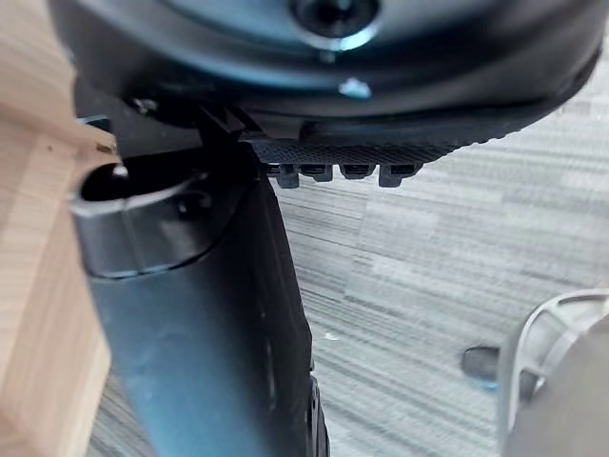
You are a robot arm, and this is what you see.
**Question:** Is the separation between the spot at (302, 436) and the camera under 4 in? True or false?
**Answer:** True

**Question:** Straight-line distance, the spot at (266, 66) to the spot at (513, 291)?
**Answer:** A straight line from the spot at (266, 66) to the spot at (513, 291) would be 22.6 in long.

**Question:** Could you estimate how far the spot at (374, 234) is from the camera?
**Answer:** Judging by eye, the spot at (374, 234) is 23.5 in from the camera.

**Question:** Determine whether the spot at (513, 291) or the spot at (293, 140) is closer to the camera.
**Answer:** Of the two, the spot at (513, 291) and the spot at (293, 140), the one nearest the camera is the spot at (293, 140).

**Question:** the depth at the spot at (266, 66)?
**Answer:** From the viewpoint of this photo, the spot at (266, 66) is 1.8 in away.

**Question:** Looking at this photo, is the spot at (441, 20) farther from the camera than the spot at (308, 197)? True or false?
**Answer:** False

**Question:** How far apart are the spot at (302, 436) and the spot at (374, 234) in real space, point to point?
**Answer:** The real-world distance between the spot at (302, 436) and the spot at (374, 234) is approximately 21.4 in.

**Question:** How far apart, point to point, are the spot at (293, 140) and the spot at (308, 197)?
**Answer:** Between the spot at (293, 140) and the spot at (308, 197), the distance is 24.1 in.

